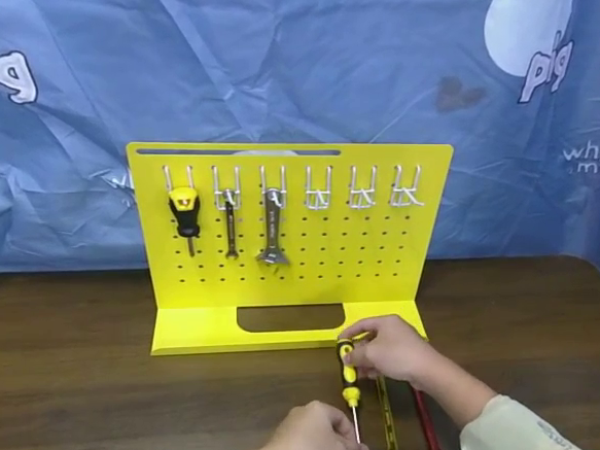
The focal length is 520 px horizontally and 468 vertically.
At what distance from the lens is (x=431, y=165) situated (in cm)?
60.0

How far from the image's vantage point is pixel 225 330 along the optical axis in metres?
0.652

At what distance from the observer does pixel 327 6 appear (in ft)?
1.631

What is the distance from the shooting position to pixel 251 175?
58.9cm

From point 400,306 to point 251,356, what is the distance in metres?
0.230

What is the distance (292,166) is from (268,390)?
298 mm

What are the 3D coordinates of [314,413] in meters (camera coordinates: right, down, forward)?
(0.015, 0.207, 0.499)

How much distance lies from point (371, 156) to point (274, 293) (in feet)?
0.819

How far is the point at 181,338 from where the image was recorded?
2.126 feet

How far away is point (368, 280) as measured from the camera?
2.314 feet

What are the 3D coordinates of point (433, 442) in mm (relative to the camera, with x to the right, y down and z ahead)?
(150, 271, 560)

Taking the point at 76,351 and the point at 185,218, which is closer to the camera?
the point at 185,218

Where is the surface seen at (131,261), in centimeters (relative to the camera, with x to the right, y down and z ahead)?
(-22.3, 5.5, 69.7)

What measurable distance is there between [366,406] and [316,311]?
0.582 ft

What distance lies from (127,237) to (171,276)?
0.077 metres

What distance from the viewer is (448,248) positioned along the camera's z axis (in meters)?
0.803

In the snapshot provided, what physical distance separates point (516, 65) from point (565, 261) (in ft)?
1.516

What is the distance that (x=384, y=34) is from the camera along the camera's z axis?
1.740 ft

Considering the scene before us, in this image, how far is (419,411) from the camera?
0.595 meters
